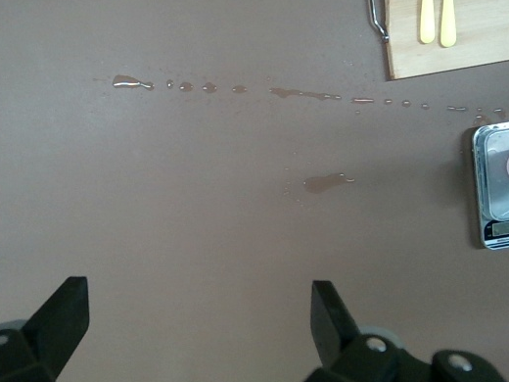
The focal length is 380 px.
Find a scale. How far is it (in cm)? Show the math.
Position in the image: (502, 148)
Opposite edges: (503, 122), (503, 247)
Size in the image = 247 - 122 = 125 px
Real size ≈ 20.2 cm
Depth = focal length * real size / size in the image = 380 * 20.2 / 125 = 61.4 cm
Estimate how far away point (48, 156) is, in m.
0.601
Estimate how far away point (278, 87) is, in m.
0.593
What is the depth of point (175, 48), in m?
0.583
